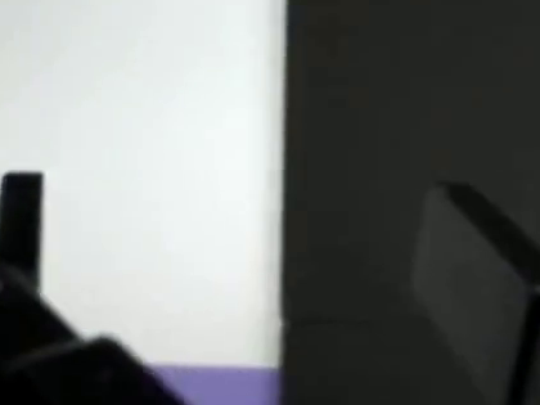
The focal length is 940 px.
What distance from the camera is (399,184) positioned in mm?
557

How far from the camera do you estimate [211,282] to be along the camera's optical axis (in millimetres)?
582

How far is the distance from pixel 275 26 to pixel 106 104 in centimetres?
10.7

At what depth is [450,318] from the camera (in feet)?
0.543

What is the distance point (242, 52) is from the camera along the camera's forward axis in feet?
1.743

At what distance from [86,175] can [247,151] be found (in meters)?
0.096

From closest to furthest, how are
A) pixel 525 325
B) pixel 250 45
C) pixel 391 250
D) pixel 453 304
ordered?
1. pixel 525 325
2. pixel 453 304
3. pixel 250 45
4. pixel 391 250

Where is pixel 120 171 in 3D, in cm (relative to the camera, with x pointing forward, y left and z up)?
(55.7, 8.8, 1.8)

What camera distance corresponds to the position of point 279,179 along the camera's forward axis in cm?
55.8

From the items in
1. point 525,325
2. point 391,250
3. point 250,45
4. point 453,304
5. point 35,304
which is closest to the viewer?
point 35,304

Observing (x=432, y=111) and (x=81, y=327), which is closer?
(x=432, y=111)

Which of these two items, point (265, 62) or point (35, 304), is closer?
point (35, 304)

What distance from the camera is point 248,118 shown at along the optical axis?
0.545m

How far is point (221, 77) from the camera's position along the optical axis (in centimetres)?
53.7

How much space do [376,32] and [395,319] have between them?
0.170 meters

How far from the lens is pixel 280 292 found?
0.584 metres

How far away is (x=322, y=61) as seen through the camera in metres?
0.533

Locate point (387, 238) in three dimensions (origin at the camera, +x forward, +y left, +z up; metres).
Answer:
(0.568, -0.064, -0.020)

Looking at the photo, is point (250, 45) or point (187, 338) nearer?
point (250, 45)

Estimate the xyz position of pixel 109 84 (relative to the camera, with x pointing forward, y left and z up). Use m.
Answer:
(0.538, 0.091, 0.068)

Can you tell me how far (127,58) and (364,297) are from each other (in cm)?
19.6

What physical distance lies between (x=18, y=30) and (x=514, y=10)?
0.268 metres

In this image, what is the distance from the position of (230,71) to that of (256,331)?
16.3 centimetres
